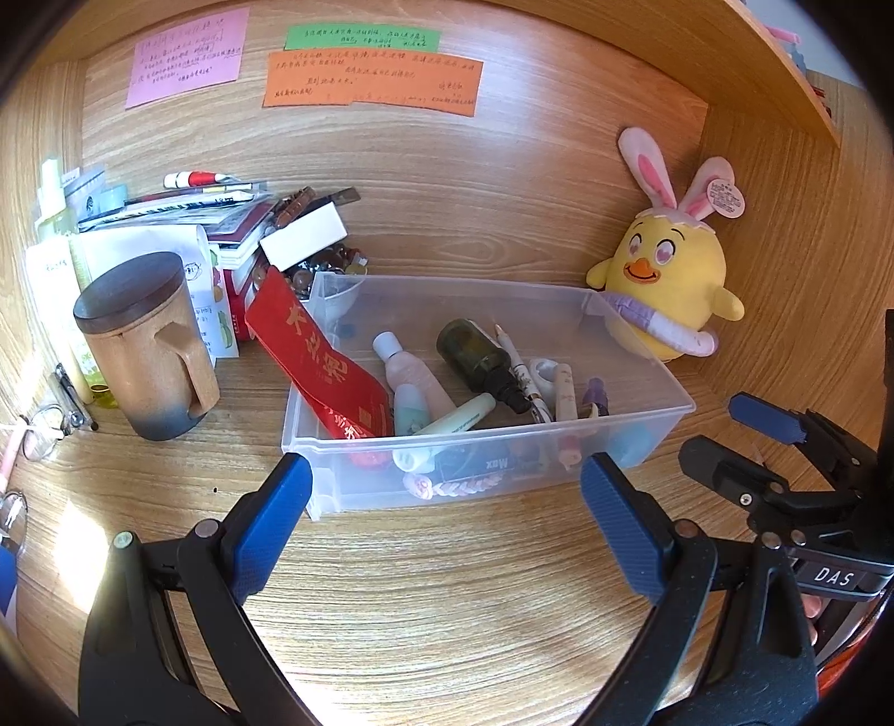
> Whats the length of the dark green bottle at pixel x=475, y=352
close to 3.7 inches
> Measure the pink bottle at pixel x=411, y=372 to the dark green bottle at pixel x=475, y=352, straight line.
Around 2.0 inches.
> Between the pen at pixel x=517, y=363 and the red packet at pixel x=319, y=363, how far is it?
Roughly 6.2 inches.
> Between the red packet and the white box, which is nearer the lens?
It's the red packet.
> Quick check: width of the dark green bottle at pixel x=475, y=352?
It's about 1.5 inches across.
